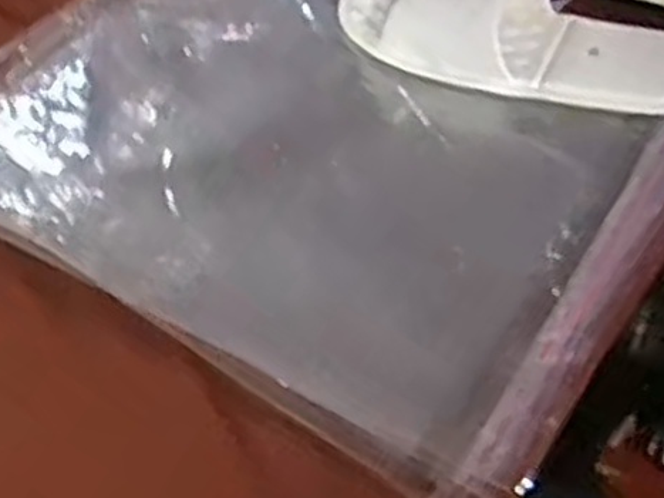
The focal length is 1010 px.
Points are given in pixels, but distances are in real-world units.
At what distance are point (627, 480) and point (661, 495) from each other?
0.029 meters

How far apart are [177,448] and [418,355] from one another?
131 mm

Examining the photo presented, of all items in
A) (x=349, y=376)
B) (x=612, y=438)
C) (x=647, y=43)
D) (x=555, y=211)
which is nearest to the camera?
(x=349, y=376)

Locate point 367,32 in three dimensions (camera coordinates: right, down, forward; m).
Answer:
(0.022, -0.138, 0.655)

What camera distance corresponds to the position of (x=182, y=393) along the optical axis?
50.7 cm

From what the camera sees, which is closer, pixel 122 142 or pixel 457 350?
pixel 457 350

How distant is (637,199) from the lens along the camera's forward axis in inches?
21.99

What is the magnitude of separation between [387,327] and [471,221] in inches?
3.21

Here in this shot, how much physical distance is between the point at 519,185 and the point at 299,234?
126 millimetres

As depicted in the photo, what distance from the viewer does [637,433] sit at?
2.815 feet

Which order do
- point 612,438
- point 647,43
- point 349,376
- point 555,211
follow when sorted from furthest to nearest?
point 612,438 → point 647,43 → point 555,211 → point 349,376

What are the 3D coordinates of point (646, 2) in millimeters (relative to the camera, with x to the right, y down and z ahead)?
(201, -157, 664)

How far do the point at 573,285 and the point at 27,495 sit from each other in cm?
30.3

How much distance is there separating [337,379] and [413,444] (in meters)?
0.050

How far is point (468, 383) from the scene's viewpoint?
49.8cm

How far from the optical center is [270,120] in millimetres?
616

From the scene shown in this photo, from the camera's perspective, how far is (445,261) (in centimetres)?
54.7

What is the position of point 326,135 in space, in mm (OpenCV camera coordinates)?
(-4, -67, 610)

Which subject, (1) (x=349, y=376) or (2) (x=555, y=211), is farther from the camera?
(2) (x=555, y=211)

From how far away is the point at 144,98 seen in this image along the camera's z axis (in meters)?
0.628

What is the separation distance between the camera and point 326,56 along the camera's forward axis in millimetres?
651

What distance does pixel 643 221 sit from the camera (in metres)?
0.553

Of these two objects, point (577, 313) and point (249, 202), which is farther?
point (249, 202)
